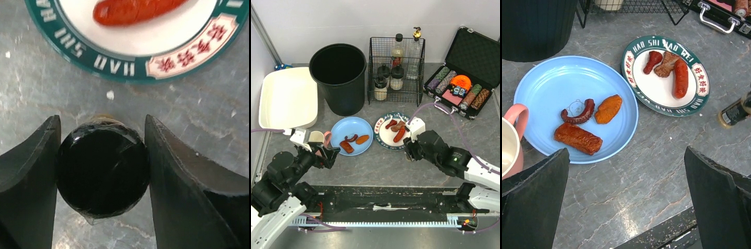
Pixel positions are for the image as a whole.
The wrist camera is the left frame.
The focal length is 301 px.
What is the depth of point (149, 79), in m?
0.24
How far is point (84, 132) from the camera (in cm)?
12.9
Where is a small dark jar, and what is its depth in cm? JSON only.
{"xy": [102, 173], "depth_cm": 12.7}
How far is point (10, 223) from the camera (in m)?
0.07
